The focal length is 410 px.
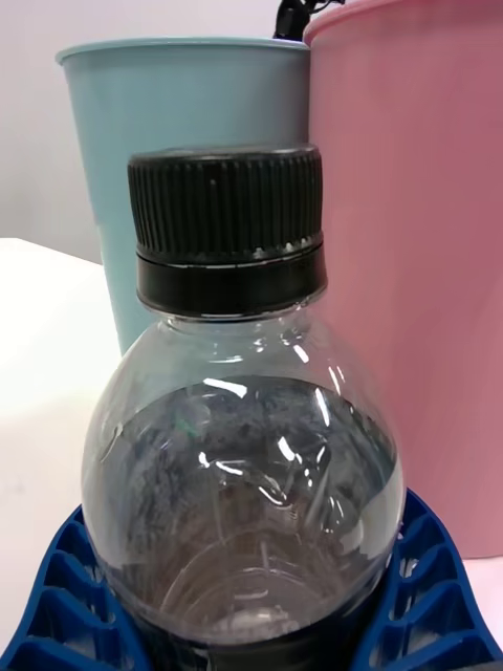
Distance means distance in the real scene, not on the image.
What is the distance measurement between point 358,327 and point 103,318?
0.339 metres

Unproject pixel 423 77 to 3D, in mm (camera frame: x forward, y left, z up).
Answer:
(119, -52, 76)

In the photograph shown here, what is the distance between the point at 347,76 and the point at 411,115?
29 millimetres

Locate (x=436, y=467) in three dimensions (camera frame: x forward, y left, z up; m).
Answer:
(0.174, -0.080, -0.055)

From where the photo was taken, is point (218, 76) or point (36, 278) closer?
point (218, 76)

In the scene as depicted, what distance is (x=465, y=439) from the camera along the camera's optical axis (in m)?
0.163

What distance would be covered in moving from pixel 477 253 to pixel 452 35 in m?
0.061

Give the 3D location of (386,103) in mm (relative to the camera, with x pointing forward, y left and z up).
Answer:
(129, -44, 75)

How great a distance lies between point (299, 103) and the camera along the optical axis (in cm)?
20.6

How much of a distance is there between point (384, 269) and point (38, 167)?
1.400m

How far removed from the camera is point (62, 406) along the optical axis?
30.7cm

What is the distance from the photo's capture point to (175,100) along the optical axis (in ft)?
0.618

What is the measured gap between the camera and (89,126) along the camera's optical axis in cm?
21.6

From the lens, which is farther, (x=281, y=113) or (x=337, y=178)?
(x=281, y=113)

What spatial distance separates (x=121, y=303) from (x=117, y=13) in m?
1.480

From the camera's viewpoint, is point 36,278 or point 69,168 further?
point 69,168

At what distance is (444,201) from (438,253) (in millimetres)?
17

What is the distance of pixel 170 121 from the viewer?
0.193m

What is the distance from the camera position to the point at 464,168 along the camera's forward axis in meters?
0.122

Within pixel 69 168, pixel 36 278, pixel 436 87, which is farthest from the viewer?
pixel 69 168

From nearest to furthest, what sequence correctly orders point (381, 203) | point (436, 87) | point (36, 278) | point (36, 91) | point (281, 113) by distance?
point (436, 87) < point (381, 203) < point (281, 113) < point (36, 278) < point (36, 91)

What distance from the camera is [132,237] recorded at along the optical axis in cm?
23.1

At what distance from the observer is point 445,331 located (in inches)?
5.76
